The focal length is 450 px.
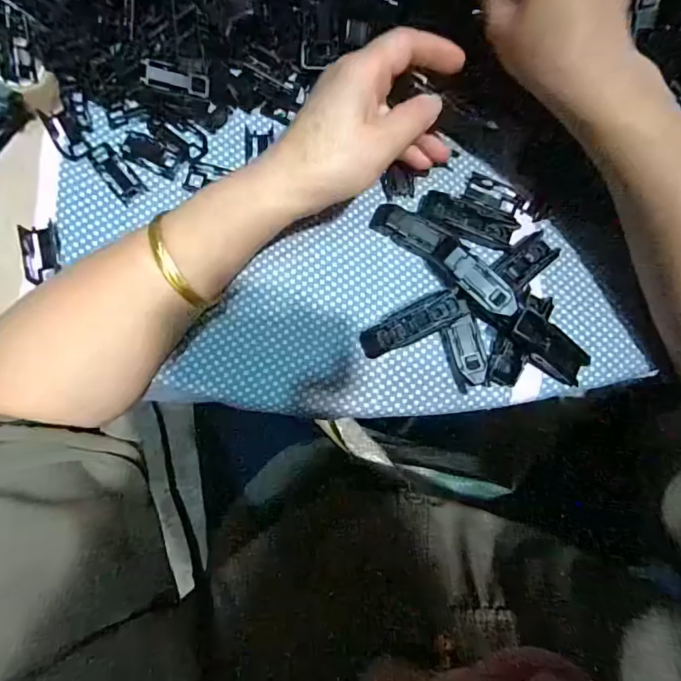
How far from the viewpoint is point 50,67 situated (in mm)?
285

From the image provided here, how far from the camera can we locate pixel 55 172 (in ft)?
0.980

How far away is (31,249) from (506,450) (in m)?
0.465

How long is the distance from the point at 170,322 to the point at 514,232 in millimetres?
236

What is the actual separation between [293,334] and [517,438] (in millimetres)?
306

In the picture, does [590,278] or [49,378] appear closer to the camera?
[49,378]

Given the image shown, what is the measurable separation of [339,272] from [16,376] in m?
0.190

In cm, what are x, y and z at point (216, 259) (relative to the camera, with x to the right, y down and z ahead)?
(-6.5, -4.3, 23.8)

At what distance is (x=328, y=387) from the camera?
0.951ft

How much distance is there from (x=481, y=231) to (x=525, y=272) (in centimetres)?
4.1

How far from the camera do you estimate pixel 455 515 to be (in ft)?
1.042

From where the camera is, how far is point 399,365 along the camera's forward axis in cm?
29.2

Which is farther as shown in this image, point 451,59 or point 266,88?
point 266,88

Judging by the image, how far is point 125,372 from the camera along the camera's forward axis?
0.842ft

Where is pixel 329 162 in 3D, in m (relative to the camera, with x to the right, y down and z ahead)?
(-0.005, -0.090, 0.223)

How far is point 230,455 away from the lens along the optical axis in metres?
0.520

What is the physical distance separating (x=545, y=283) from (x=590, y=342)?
0.050 meters

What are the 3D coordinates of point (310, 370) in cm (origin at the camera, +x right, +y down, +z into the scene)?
(-1.9, 1.9, 29.1)

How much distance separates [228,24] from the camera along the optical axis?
28.0 cm

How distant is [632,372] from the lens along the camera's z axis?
297 millimetres

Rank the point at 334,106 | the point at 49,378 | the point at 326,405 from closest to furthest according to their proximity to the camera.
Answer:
the point at 334,106, the point at 49,378, the point at 326,405

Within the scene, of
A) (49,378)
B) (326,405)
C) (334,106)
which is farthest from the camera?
(326,405)

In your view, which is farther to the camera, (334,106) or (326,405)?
(326,405)
